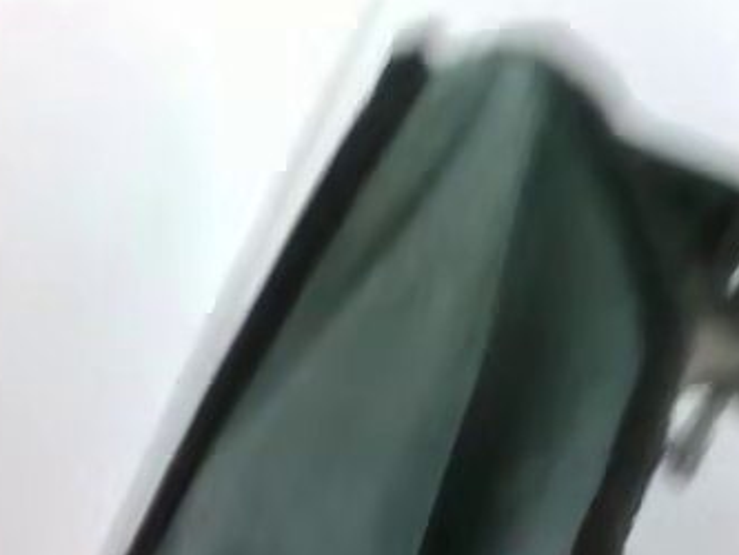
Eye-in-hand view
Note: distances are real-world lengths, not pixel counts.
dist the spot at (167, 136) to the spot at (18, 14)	0.143 m.
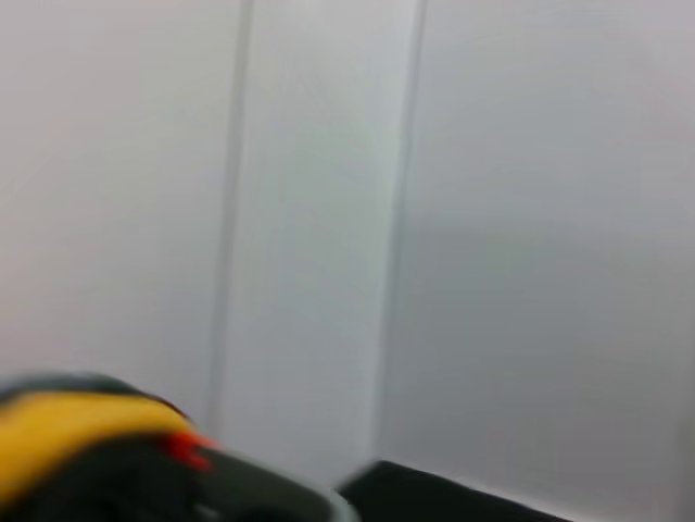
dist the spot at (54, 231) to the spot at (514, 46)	0.603 m.
